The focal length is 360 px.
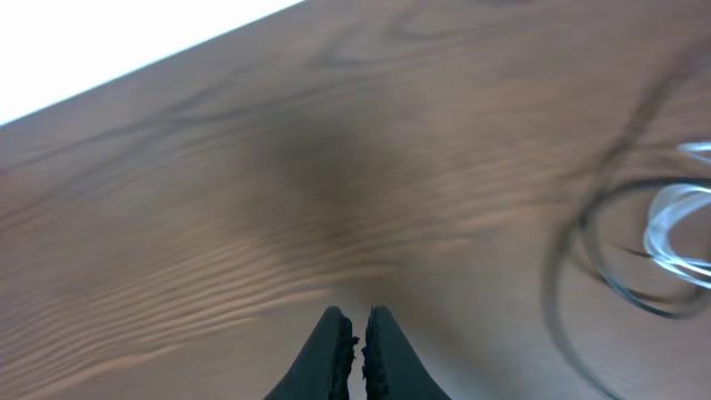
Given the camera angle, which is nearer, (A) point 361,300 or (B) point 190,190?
(A) point 361,300

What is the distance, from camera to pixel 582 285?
301 mm

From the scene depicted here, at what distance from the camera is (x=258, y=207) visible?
0.372 m

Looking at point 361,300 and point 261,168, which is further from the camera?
point 261,168

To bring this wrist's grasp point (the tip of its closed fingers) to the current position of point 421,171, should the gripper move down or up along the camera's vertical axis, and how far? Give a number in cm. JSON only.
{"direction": "up", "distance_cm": 6.2}

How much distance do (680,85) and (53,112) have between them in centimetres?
70.9

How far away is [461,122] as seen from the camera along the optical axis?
36.4cm

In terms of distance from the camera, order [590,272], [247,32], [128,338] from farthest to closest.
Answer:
[247,32] → [128,338] → [590,272]

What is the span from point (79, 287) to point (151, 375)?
13.0cm

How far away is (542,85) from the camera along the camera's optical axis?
0.362 meters

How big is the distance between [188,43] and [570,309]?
51.4 centimetres

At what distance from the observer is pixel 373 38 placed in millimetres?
414

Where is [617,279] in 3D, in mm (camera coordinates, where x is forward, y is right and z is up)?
(298, 217, -66)

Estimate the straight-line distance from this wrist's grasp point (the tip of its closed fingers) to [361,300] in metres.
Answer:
0.238

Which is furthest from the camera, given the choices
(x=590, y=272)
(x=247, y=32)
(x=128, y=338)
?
(x=247, y=32)

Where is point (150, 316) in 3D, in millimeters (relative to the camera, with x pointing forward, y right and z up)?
(355, -205, -115)

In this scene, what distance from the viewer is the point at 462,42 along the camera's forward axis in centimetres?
39.2

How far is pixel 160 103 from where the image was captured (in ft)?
1.430

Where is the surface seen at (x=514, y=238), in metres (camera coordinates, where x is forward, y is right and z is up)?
(0.322, 0.141, -0.034)

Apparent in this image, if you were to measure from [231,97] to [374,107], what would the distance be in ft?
0.561

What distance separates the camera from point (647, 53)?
13.94 inches

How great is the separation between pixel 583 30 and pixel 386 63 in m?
0.208

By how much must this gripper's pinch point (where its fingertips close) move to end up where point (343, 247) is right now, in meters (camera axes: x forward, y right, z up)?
(0.249, -0.012, -0.011)

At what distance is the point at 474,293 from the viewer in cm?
31.3

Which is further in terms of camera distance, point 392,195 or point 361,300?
point 392,195

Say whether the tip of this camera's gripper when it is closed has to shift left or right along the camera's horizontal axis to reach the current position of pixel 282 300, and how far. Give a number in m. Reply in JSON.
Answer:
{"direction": "left", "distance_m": 0.069}

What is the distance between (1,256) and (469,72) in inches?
21.97
